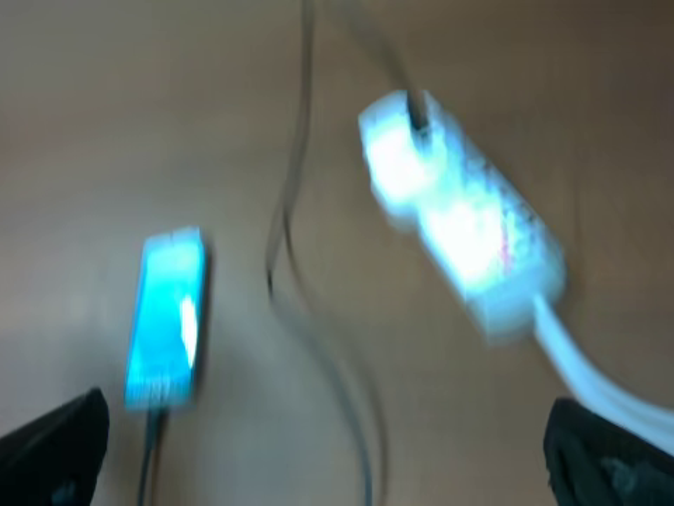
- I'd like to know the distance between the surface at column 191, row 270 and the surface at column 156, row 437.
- 142 millimeters.
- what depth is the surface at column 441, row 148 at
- 332 millimeters.
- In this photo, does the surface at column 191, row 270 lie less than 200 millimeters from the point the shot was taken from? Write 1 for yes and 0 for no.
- 0
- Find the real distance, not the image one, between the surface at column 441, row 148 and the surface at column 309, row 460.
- 240 millimeters.
